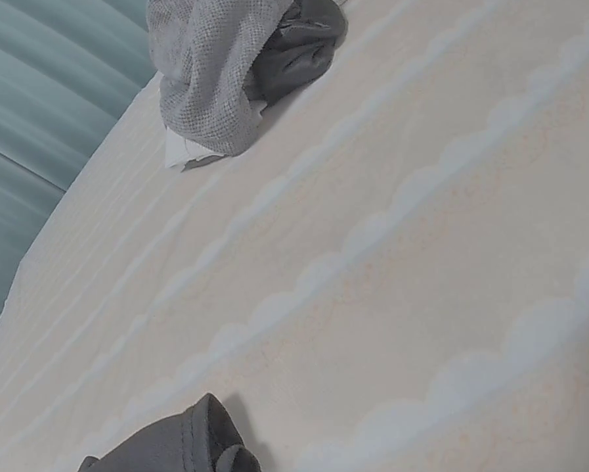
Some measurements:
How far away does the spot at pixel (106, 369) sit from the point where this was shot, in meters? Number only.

0.224

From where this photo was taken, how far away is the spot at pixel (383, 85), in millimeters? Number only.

216

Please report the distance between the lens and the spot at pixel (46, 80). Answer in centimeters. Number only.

111.3

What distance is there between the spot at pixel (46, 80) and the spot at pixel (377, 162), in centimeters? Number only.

148.2

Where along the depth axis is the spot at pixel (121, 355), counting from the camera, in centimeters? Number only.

22.2

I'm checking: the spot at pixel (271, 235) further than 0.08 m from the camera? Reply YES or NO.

YES

